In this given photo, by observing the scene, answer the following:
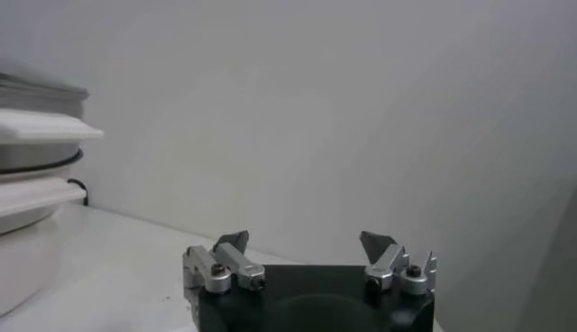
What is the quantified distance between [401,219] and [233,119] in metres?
0.341

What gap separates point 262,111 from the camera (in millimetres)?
518

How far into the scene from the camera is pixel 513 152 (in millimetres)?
463

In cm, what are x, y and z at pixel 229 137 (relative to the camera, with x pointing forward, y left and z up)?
(53.1, 11.2, 5.3)

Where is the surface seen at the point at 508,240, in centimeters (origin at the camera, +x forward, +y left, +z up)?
(47.8, -35.3, -11.9)

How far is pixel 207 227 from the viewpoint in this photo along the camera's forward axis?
0.557 meters

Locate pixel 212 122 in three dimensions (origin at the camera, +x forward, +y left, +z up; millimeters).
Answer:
(533, 144, 81)

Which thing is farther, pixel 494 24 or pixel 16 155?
pixel 494 24

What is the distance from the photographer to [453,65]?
1.524 ft

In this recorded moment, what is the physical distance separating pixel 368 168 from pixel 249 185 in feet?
0.693

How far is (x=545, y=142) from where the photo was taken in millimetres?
453

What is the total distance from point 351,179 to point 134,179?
0.404 meters

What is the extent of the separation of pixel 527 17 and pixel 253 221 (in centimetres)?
54.5

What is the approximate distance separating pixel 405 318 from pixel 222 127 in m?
0.462

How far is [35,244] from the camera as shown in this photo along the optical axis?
0.287 meters

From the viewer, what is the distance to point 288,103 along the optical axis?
509mm

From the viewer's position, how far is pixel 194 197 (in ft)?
1.804

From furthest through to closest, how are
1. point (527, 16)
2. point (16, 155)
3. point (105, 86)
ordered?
point (105, 86) > point (527, 16) > point (16, 155)

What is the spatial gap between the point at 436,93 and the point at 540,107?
153 millimetres

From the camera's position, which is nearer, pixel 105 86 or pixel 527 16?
pixel 527 16

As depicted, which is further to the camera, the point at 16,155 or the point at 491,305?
the point at 491,305

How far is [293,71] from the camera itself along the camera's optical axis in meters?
0.503

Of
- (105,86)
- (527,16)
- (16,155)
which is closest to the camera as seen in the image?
(16,155)
